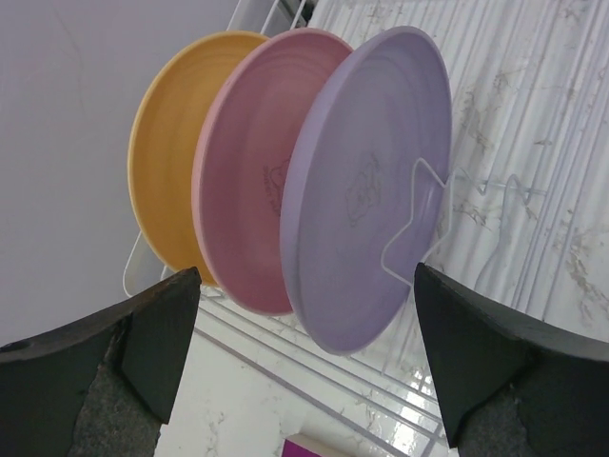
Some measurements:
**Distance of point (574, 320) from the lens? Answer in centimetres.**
26.6

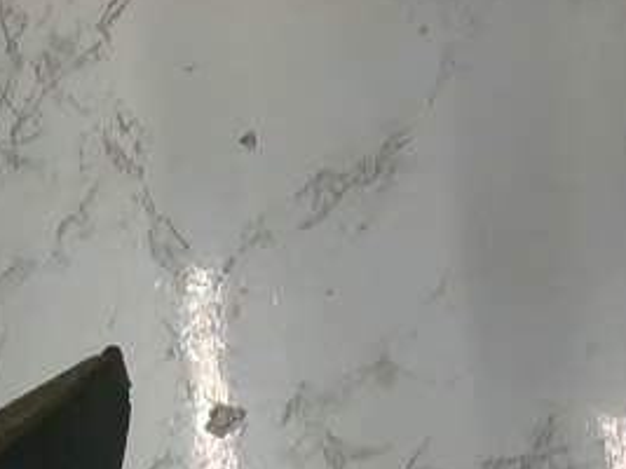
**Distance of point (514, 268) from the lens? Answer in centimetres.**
25.2

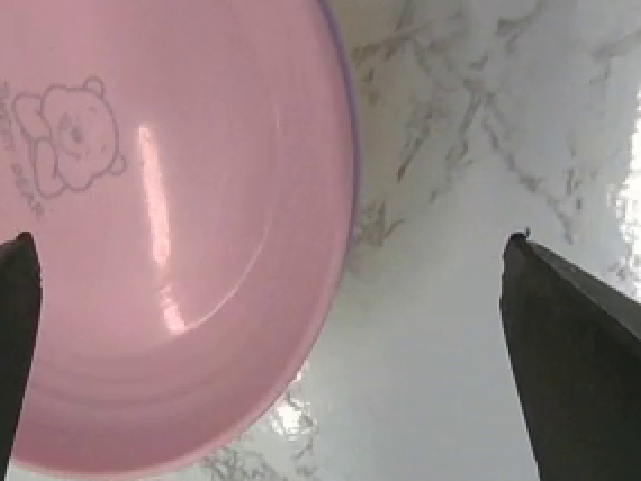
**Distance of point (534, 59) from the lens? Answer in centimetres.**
24.6

